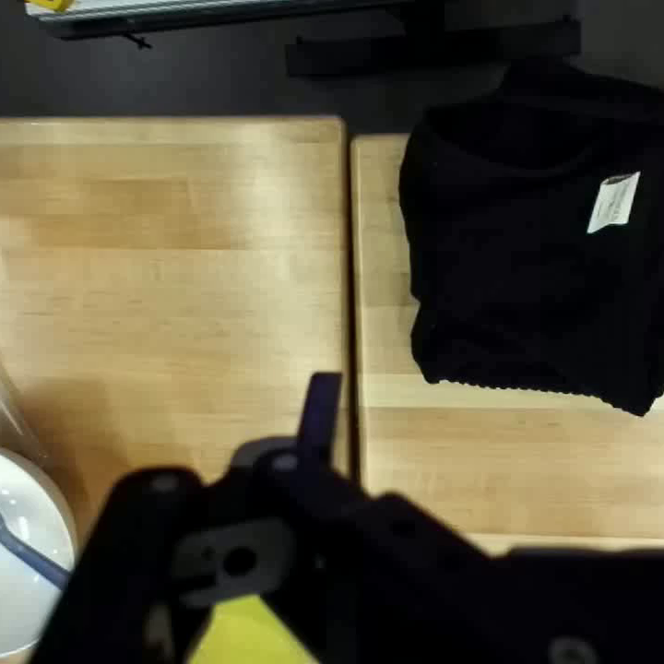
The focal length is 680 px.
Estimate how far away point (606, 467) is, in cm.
52.2
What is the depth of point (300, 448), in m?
0.121
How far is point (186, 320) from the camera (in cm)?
52.5
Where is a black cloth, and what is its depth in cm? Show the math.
Pixel: (561, 305)
Opposite edges: (539, 389), (613, 79)
Size in pixels = sqrt((613 - 539)**2 + (389 - 79)**2) = 319 px
Actual size ~ 21.1 cm
Depth = focal length * actual size / size in pixels = 680 * 21.1 / 319 = 45.0 cm
